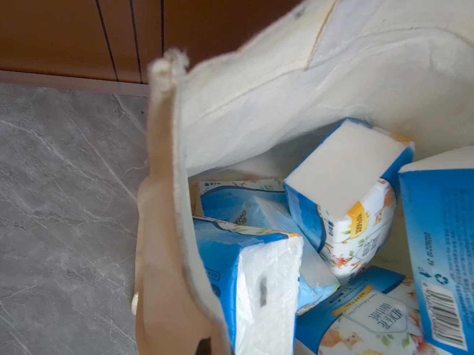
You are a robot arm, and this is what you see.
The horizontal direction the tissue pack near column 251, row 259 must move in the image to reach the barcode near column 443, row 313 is right.
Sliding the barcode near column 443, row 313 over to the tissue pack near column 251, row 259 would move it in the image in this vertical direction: up.
